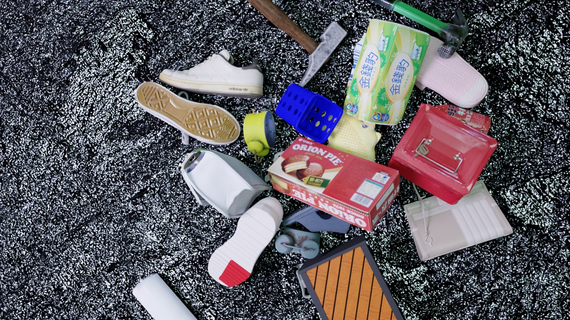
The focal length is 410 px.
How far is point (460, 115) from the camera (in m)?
0.811
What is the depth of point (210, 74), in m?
0.877
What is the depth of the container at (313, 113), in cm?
85.4
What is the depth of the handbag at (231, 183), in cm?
84.0
